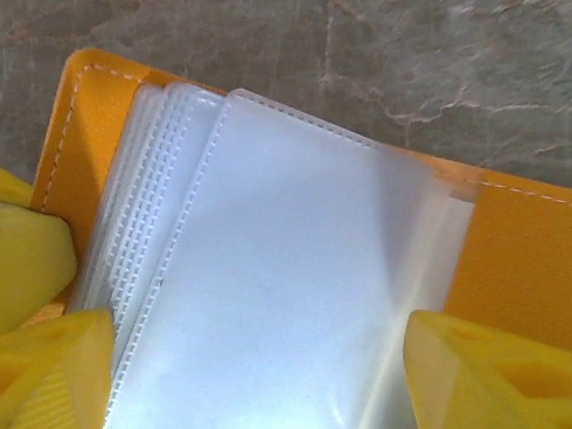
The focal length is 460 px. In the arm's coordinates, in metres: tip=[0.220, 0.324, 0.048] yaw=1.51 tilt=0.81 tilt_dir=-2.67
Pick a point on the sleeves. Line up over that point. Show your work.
Sleeves: pixel (278, 270)
Where the gripper would land: (266, 331)
Error right in the image ~ 0.003 m
Error up in the image ~ 0.013 m
Image right, in the arm's axes = (cos(yaw), sin(yaw)) = (cos(1.51), sin(1.51)) = (0.061, 0.998)
Image up, in the arm's axes = (-sin(yaw), cos(yaw)) = (-0.998, 0.061)
Move = error right * image right + error up * image up = 0.003 * (0.061, 0.998) + 0.013 * (-0.998, 0.061) = (-0.013, 0.004) m
New position = tip + move = (0.220, 0.324) + (-0.013, 0.004) = (0.207, 0.328) m
Length of the move = sqrt((-0.013)**2 + 0.004**2) = 0.014 m
Lined up before the move (within 0.02 m)? 0.014 < 0.02, so yes
